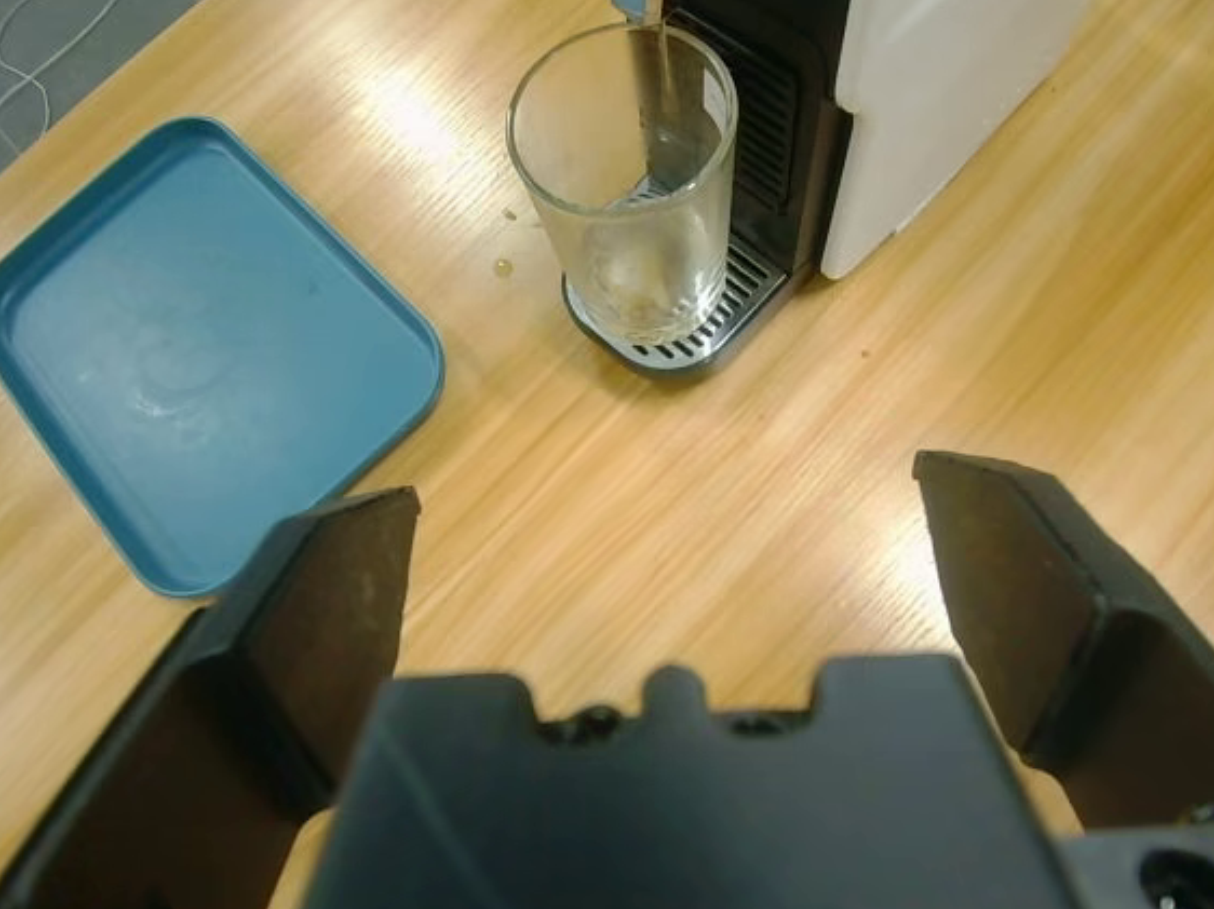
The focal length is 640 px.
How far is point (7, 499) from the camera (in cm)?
30.5
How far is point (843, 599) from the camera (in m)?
0.268
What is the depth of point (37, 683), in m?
0.283
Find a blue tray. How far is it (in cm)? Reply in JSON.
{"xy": [206, 357], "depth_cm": 31.4}
